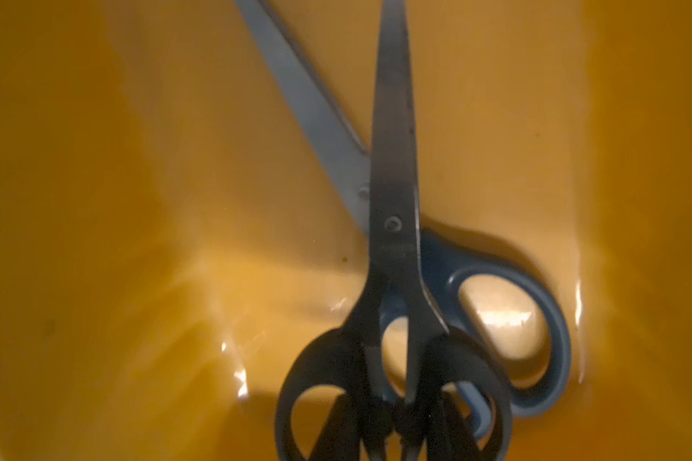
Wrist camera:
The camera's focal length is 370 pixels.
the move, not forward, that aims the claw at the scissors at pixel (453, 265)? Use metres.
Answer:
right 0.019, then up 0.011
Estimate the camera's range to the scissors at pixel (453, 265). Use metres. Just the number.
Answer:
0.121
